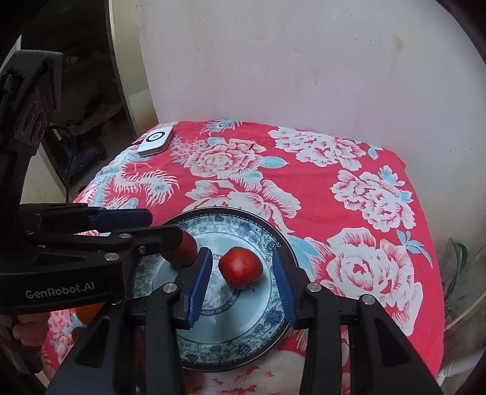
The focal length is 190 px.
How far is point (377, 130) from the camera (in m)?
0.269
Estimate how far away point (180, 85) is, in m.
0.332
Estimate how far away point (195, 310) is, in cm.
7.0
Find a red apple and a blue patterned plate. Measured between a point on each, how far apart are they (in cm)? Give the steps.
Red apple: at (240, 266), depth ~ 12.6 cm
Blue patterned plate: at (240, 324), depth ~ 11.9 cm
Difference in the image plane ~ 4.6 cm
Depth difference = 12.6 - 11.9 = 0.7 cm
Straight-line distance = sqrt(difference in the image plane**2 + depth difference**2) = sqrt(4.6**2 + 0.7**2) = 4.7 cm
